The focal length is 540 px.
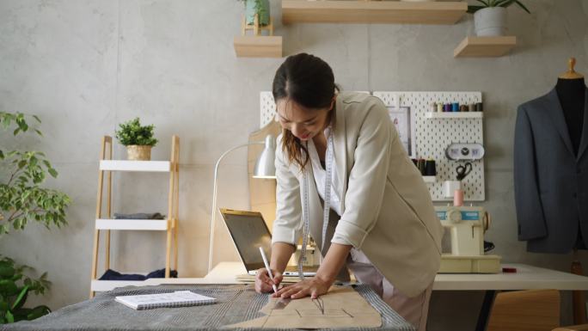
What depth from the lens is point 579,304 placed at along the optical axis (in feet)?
8.57

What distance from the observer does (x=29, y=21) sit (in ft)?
10.4

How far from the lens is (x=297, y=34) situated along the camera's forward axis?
10.5 ft

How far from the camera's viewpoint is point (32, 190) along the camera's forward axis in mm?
2738

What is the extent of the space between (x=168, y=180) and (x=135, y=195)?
207mm

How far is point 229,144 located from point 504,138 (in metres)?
1.60

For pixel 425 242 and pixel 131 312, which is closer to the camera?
pixel 131 312

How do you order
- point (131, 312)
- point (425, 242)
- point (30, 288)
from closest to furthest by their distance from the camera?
point (131, 312)
point (425, 242)
point (30, 288)

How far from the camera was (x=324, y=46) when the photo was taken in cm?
319

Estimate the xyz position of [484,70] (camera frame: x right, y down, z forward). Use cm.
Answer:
(112, -56, 321)

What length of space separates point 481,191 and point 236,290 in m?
2.09

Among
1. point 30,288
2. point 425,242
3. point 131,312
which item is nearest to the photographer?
point 131,312

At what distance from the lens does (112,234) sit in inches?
121

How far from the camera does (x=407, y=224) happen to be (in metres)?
1.61

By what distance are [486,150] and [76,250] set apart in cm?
241

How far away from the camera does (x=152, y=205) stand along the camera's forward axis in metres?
3.10

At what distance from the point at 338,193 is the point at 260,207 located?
1444 millimetres

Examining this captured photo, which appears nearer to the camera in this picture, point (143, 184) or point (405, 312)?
point (405, 312)

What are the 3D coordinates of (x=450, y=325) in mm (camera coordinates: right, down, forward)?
(877, 899, 3062)

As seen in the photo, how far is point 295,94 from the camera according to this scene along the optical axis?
55.1 inches

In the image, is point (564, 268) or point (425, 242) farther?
point (564, 268)

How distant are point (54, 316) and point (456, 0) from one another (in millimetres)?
2897

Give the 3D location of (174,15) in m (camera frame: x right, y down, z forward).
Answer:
(-0.70, -0.88, 3.19)
